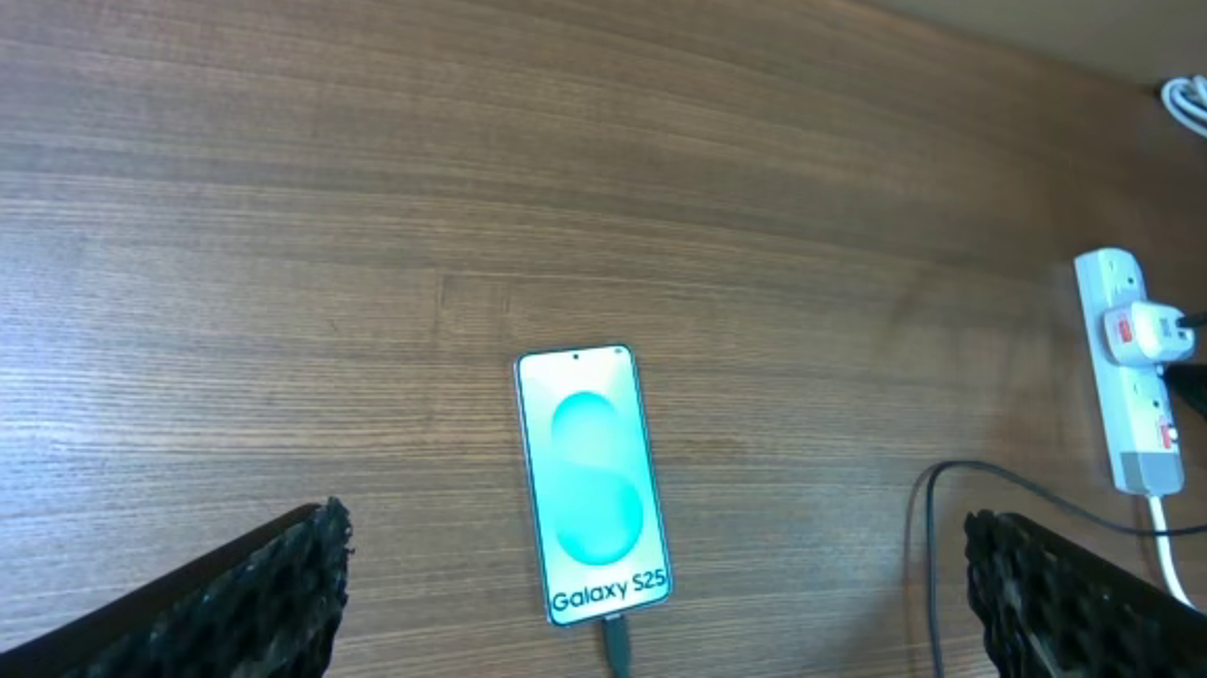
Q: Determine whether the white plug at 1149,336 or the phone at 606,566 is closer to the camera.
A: the phone
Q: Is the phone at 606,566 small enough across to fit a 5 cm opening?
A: no
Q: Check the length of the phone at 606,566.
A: 14.3 cm
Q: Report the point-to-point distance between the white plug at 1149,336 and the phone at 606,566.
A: 45.4 cm
